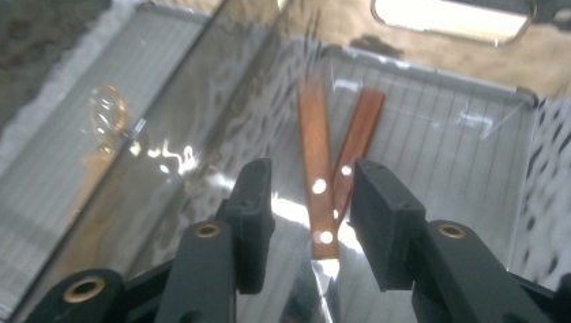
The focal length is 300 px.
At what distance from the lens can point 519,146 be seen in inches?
7.19

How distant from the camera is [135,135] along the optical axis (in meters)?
0.128

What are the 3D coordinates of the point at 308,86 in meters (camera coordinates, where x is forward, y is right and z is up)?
(0.217, 0.017, 0.055)

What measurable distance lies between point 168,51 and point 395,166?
205mm

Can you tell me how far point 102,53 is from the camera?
0.258 meters

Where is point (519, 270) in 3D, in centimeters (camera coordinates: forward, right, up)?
(14.8, 11.8, -5.5)

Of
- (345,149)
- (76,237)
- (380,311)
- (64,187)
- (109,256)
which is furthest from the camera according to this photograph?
(64,187)

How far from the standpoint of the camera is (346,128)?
0.672 feet

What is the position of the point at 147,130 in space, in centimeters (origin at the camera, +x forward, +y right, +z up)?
(13.3, -6.2, 1.4)

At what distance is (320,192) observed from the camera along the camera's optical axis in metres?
0.179

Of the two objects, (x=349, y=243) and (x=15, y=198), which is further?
(x=15, y=198)

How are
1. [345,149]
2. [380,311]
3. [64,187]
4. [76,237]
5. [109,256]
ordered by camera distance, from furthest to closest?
1. [64,187]
2. [345,149]
3. [380,311]
4. [109,256]
5. [76,237]

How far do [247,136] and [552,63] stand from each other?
0.191 meters

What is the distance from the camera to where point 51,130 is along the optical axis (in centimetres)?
23.1

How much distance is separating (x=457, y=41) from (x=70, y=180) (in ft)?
0.918

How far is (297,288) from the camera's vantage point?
16.7 centimetres

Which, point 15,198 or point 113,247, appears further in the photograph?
point 15,198

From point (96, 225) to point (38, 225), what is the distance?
0.387 ft

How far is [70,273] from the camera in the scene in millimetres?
118

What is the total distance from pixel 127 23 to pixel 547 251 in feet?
1.117

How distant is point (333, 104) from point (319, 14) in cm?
6.1

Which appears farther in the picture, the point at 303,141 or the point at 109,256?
the point at 303,141

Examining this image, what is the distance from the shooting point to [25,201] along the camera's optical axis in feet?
0.683
